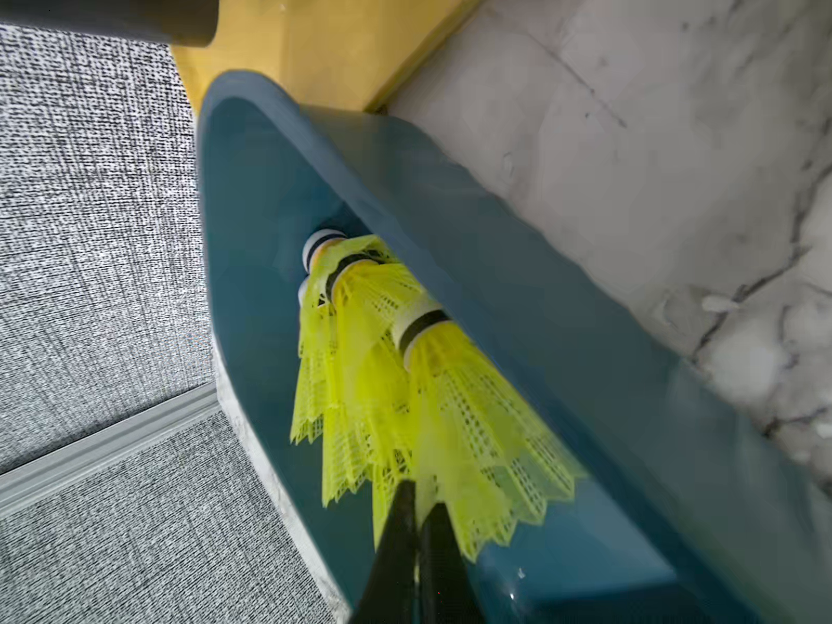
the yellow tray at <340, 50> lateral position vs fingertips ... 3.3 cm to the left
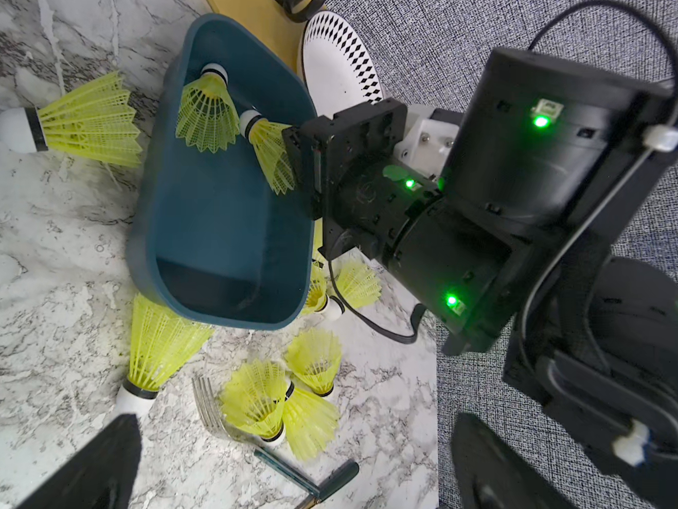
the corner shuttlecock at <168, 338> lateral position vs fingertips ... 8.4 cm to the left
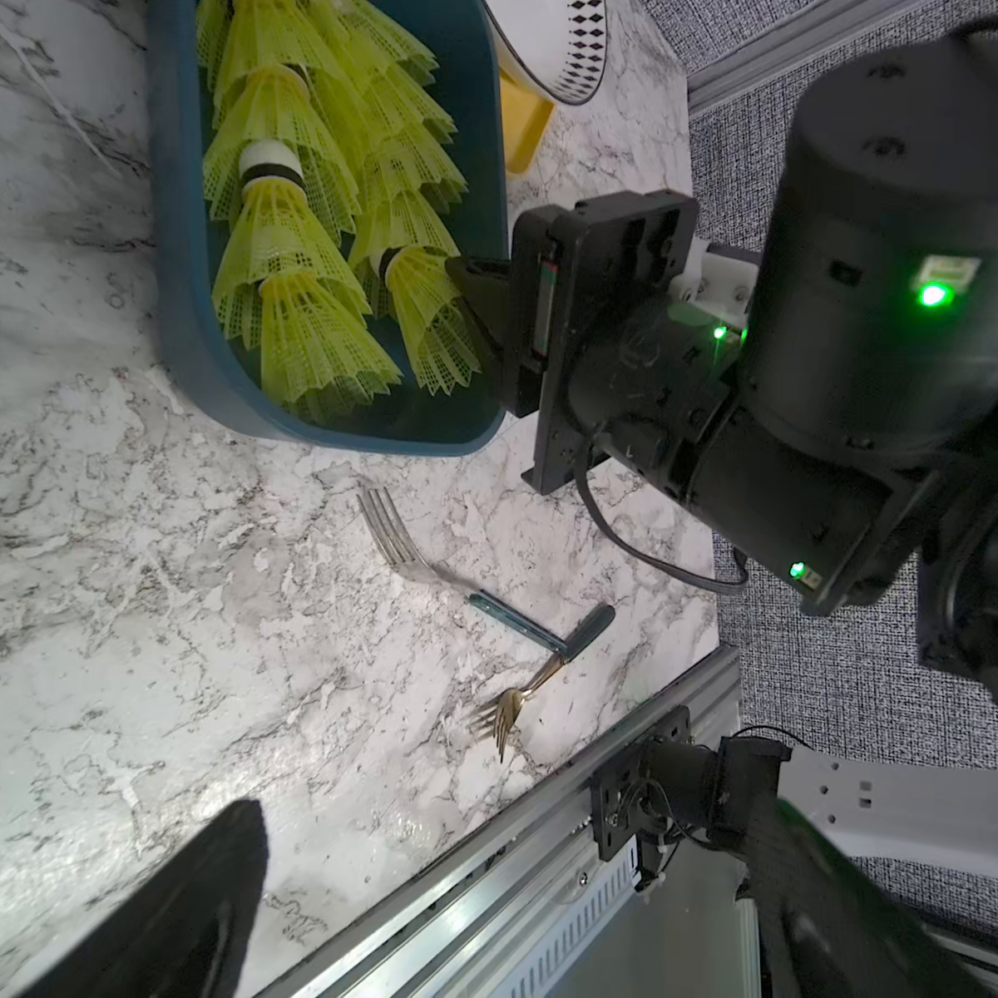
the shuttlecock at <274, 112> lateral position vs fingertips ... 9.1 cm to the left
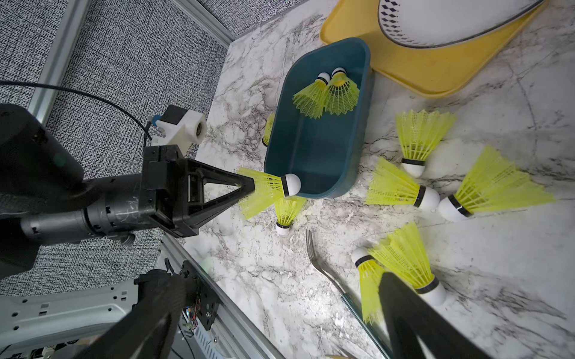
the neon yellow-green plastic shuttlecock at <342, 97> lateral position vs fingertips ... 10.7 cm to the right
